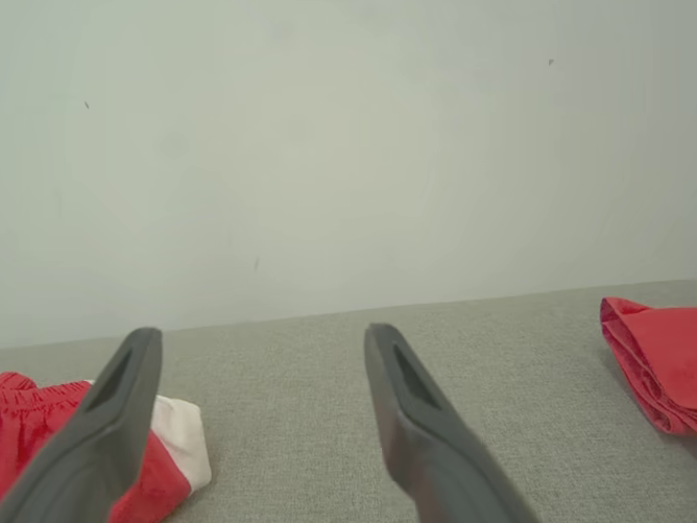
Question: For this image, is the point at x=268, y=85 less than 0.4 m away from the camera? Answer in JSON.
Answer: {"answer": false}

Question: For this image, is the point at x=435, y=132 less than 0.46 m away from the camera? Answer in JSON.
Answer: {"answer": false}

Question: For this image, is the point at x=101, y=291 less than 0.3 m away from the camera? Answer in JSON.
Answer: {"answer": false}

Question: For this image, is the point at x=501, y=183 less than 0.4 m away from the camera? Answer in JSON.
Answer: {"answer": false}

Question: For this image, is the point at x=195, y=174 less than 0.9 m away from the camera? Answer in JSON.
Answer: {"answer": true}

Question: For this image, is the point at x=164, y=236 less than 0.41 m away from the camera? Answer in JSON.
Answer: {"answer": false}

